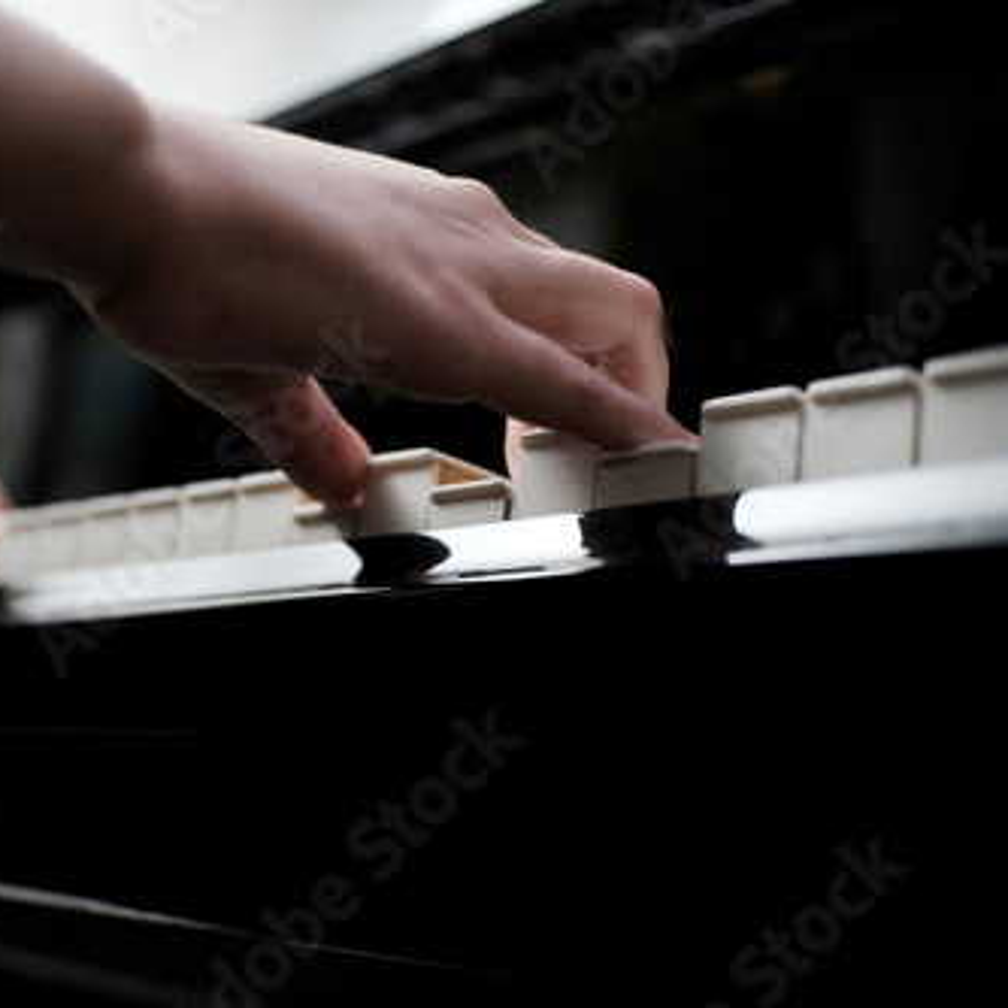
Operator: how wide would u say the white piano key @ <410, 488> is
A. 0.02 meters B. 0.04 meters
Robot: A
